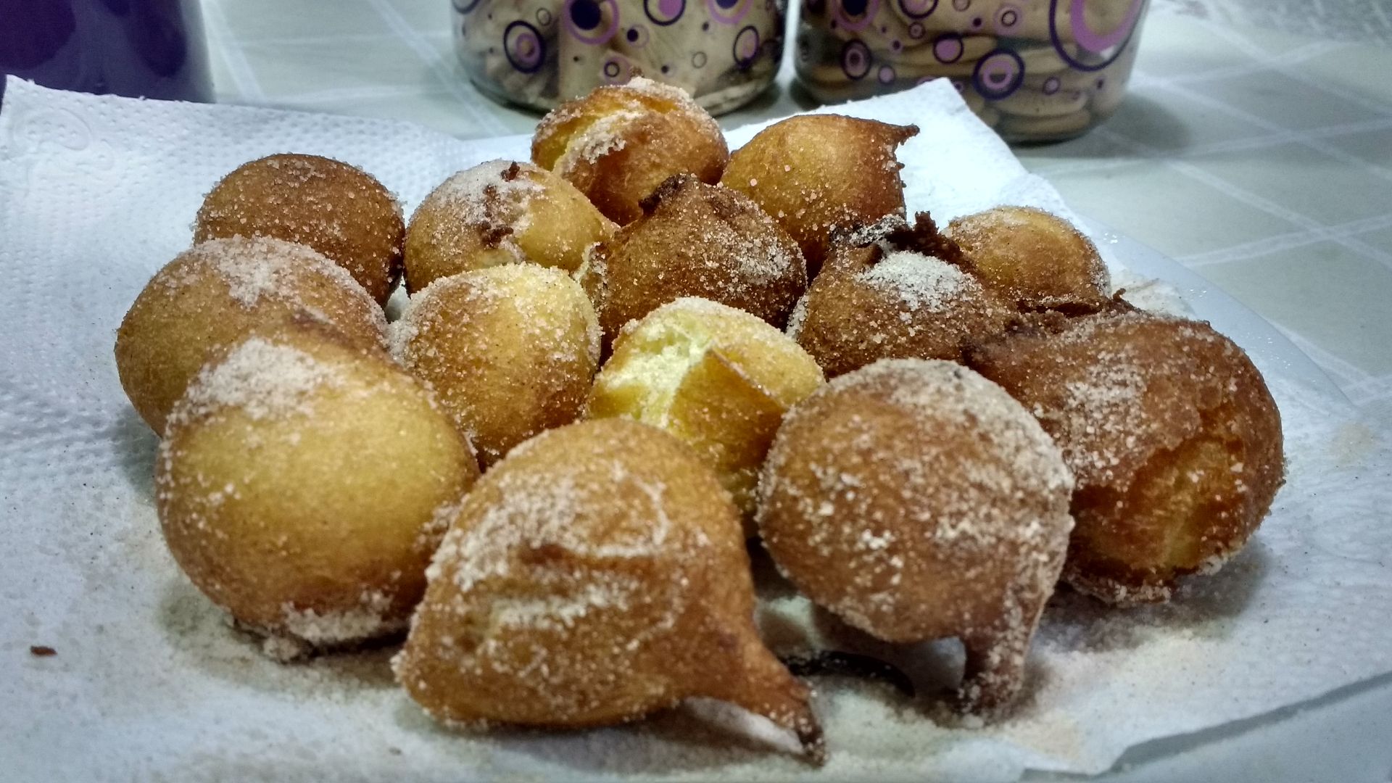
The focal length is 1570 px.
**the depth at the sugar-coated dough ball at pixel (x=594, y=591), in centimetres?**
18.9

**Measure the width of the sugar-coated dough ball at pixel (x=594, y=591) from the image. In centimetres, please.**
4.0

